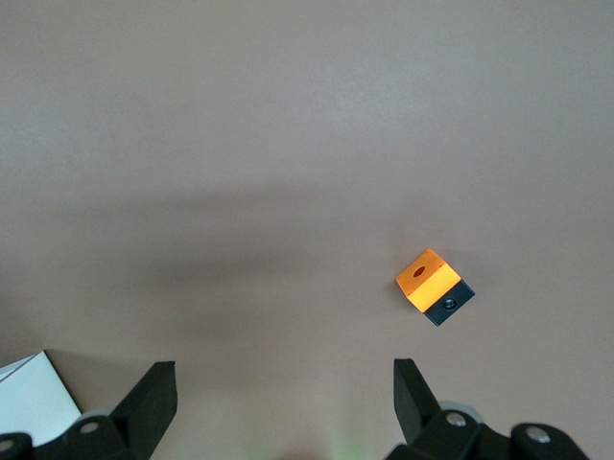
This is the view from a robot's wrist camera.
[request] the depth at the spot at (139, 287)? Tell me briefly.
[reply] The spot at (139, 287) has a depth from the camera of 59 centimeters.
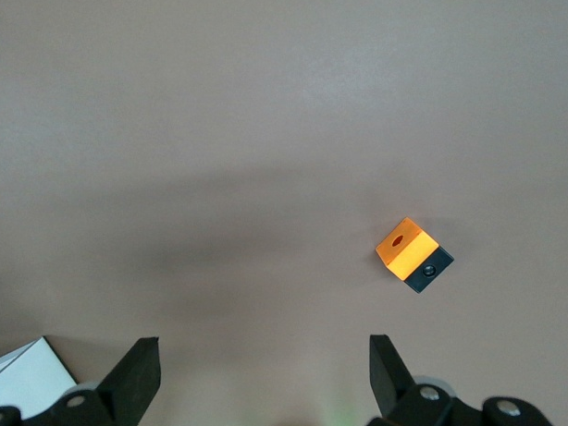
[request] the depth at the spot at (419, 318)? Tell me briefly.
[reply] The spot at (419, 318) has a depth from the camera of 60 centimeters.
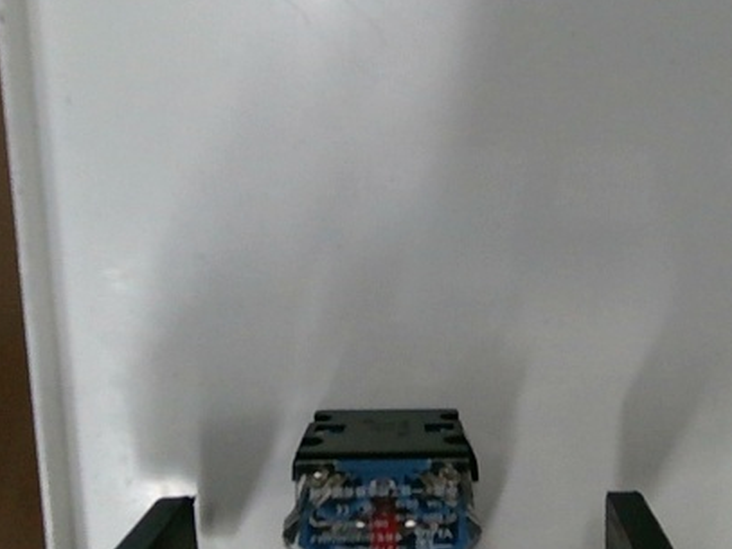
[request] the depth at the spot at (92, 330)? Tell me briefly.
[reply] The spot at (92, 330) has a depth from the camera of 16 centimeters.
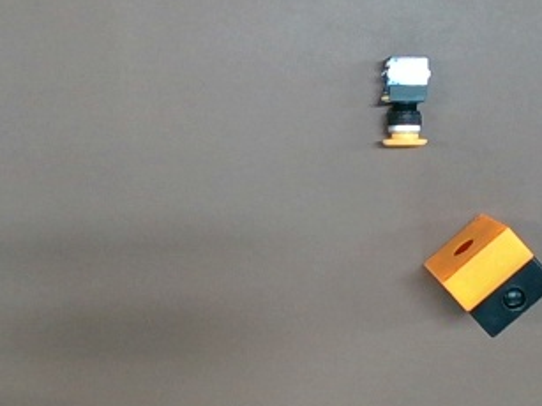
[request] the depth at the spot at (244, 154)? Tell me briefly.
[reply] The spot at (244, 154) has a depth from the camera of 63 centimeters.
